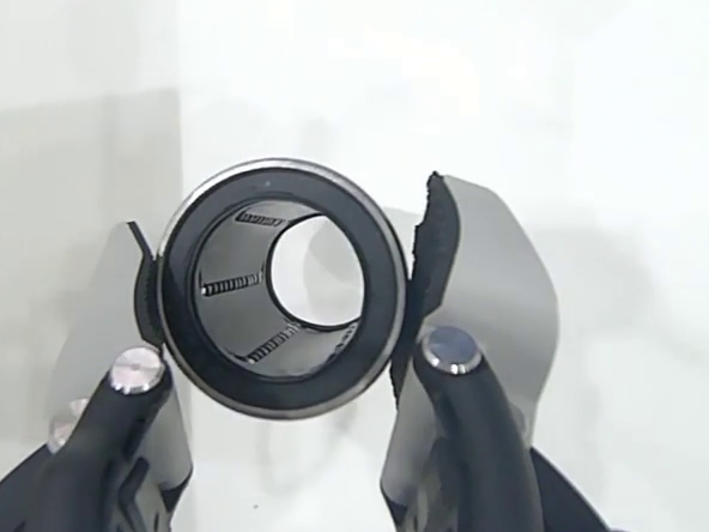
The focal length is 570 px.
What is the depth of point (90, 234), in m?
0.249
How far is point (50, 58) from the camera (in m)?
0.259
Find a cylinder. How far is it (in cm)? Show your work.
Location: (222, 334)
Endpoints: (281, 159), (281, 418)
Size in pixels = 418 − 159 = 259 px
Actual size ≈ 5.1 cm
Distance = focal length × actual size ÷ size in pixels = 570 × 5.1 ÷ 259 = 11.2 cm
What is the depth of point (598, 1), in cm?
18.8
